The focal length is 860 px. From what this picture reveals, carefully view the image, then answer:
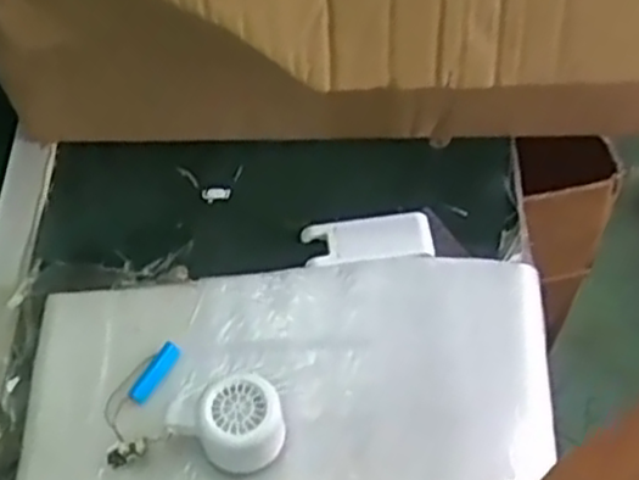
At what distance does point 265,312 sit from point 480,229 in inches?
7.28

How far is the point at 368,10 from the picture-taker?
54.0 cm

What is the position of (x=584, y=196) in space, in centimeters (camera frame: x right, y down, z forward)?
(29.0, -4.7, 95.7)

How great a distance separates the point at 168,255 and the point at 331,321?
0.147 meters

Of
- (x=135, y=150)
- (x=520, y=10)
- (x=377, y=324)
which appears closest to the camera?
(x=520, y=10)

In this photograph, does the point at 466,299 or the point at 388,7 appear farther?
the point at 466,299

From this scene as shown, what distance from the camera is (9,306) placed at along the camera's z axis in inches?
26.47

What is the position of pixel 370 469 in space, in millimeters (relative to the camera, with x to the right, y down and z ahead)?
(36, 163, 618)

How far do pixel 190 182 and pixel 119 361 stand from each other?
0.174 m

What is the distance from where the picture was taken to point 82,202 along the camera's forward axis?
2.387 feet

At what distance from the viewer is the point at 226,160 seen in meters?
0.731

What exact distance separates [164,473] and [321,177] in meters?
0.266

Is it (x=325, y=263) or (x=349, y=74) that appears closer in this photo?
(x=349, y=74)

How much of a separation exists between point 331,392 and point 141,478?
0.481 ft

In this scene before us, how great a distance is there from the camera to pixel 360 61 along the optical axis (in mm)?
563

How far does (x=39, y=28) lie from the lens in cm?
61.7

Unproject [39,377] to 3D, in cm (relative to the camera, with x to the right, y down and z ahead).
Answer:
(-21.2, 10.4, 64.7)

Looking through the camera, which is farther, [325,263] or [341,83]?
[325,263]

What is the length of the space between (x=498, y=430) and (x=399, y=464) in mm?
77

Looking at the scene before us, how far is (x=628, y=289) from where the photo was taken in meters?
1.491

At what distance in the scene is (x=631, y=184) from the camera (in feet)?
4.872

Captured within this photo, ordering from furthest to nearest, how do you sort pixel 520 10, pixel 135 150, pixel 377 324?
pixel 135 150 > pixel 377 324 > pixel 520 10

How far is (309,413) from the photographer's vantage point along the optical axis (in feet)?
2.032
